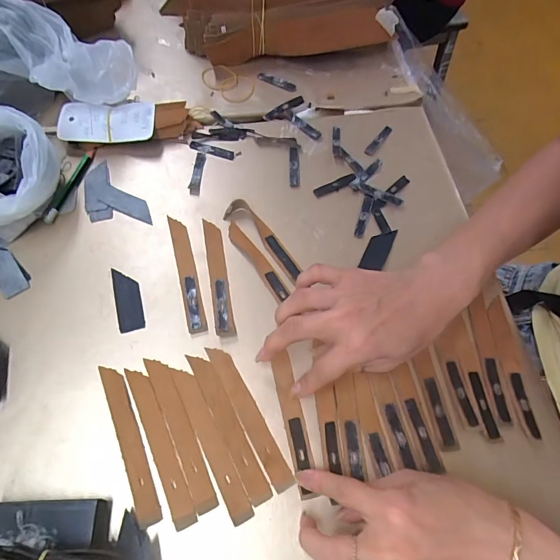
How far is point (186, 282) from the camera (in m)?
0.363
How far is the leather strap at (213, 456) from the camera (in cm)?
30.1
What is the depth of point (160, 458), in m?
0.297
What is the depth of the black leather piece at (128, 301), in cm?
35.3
